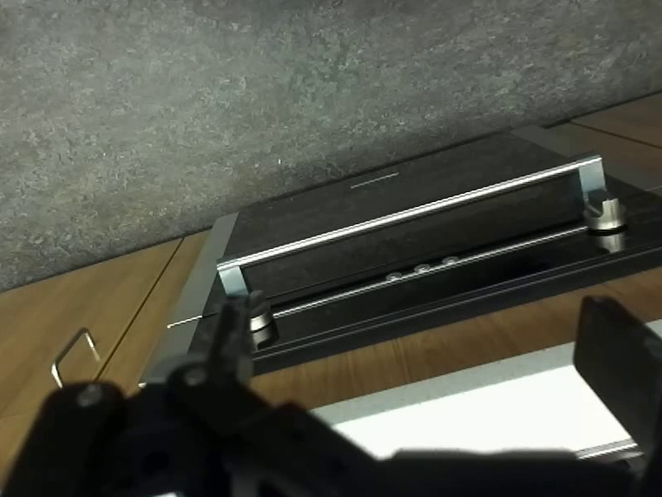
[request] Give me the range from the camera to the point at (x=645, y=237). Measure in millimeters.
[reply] 579
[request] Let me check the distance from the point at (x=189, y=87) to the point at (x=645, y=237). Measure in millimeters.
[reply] 914
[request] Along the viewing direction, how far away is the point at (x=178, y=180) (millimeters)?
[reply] 1269
